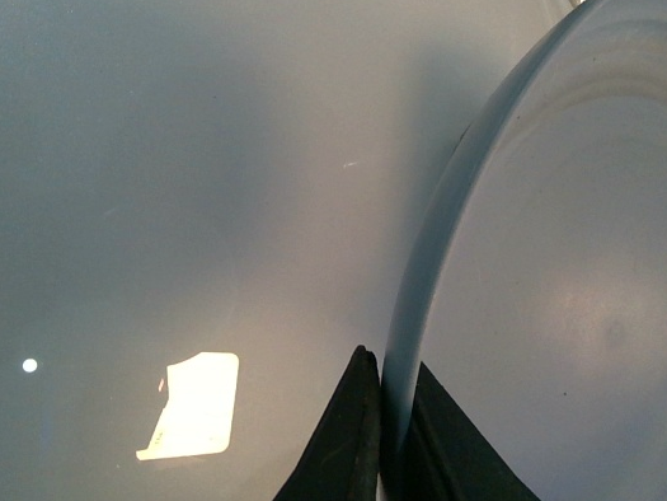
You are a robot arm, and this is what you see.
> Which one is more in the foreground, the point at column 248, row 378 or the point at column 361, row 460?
point at column 361, row 460
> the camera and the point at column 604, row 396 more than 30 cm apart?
No
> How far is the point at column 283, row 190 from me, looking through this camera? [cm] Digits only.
36.7
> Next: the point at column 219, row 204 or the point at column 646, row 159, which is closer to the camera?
point at column 646, row 159
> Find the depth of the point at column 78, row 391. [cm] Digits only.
29.1
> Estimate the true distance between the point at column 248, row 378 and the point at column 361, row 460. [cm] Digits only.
29.1
